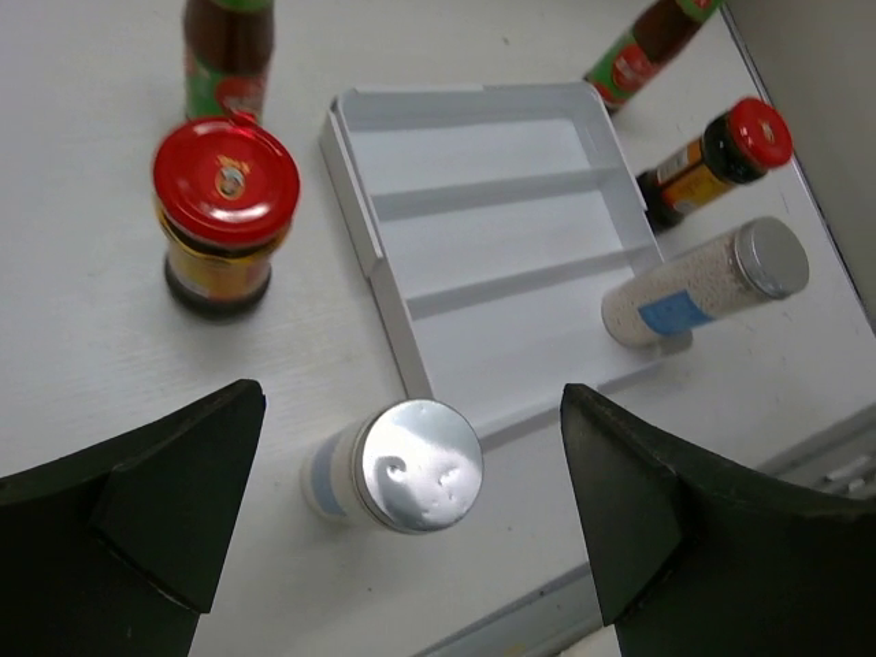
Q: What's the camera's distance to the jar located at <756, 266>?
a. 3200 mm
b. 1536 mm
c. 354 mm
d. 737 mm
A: c
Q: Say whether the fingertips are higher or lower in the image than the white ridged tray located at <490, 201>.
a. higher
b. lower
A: b
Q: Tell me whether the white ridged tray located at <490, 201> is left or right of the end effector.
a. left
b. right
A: b
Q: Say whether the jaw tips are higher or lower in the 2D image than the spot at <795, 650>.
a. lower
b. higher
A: b
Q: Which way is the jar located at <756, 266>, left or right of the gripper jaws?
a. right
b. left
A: a
